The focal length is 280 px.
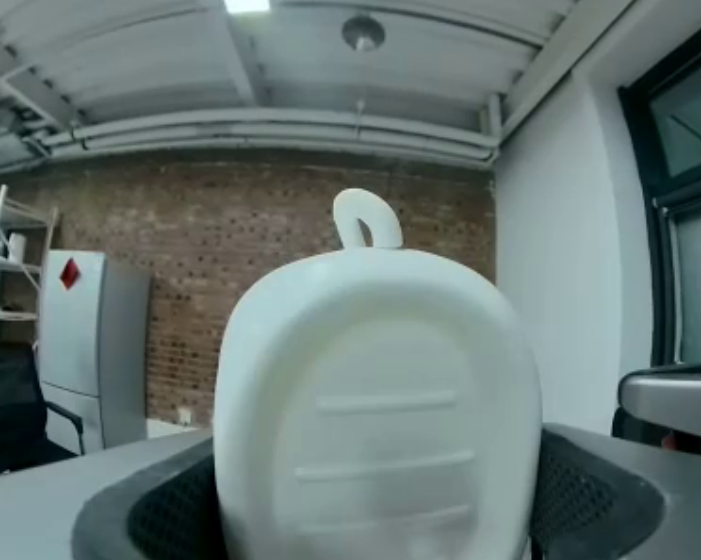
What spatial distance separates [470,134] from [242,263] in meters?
1.750

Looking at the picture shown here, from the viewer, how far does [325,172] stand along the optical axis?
2.036 meters

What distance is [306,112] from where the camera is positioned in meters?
1.637

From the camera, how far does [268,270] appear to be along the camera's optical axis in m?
1.929

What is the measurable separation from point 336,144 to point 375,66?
58.3 centimetres

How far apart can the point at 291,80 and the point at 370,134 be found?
0.689 meters

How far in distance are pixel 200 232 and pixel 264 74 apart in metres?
1.183

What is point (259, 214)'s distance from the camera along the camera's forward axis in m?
1.978

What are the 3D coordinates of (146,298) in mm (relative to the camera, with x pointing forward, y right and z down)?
(1816, -1449, 121)

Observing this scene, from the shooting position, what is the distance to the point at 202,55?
1.498 m

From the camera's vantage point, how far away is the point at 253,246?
6.396ft

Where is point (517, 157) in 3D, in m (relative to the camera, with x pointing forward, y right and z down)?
(1.725, 1.156, -0.883)

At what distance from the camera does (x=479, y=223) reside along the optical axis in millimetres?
2019

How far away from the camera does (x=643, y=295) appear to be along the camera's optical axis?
854mm

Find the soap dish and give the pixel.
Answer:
[377,464]

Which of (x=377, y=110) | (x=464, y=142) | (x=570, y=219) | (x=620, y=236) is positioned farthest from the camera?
(x=377, y=110)

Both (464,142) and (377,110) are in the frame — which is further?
(377,110)

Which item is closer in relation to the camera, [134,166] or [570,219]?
[570,219]
